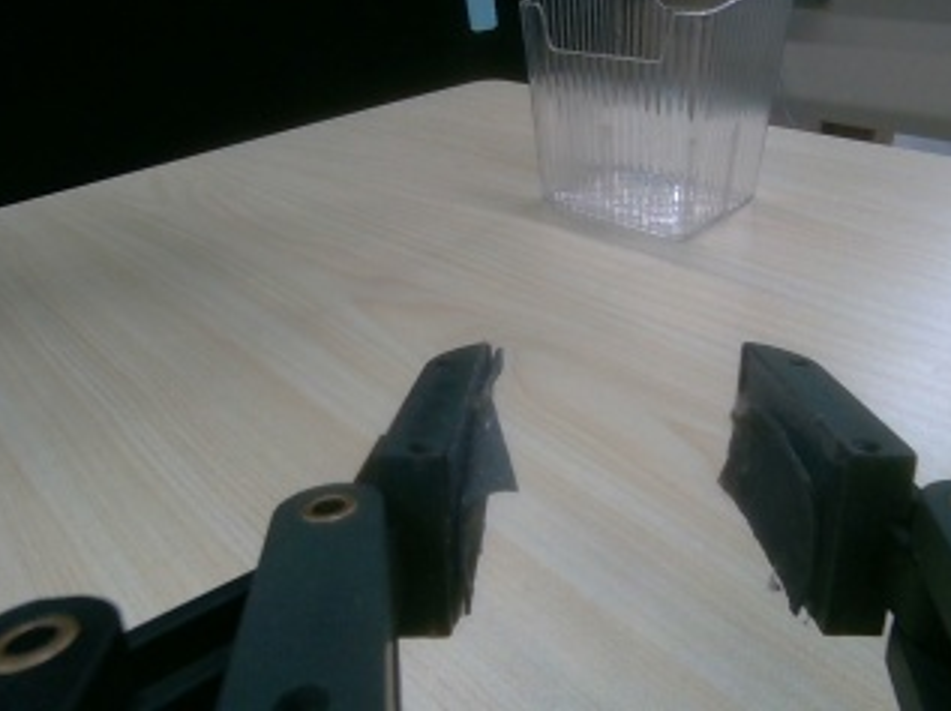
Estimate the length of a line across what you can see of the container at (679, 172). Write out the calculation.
Actual size ≈ 12.2 cm
Edge pixels: (535, 114), (769, 114)
Size in pixels = 769 − 535 = 234 px
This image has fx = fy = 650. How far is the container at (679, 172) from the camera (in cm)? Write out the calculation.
Depth = focal length × actual size / size in pixels = 650 × 12.2 / 234 = 33.9 cm
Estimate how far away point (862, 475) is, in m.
0.070
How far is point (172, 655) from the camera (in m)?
0.061
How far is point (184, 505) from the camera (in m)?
0.196
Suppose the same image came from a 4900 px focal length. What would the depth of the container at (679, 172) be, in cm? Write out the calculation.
Depth = focal length × actual size / size in pixels = 4900 × 12.2 / 234 = 255.5 cm
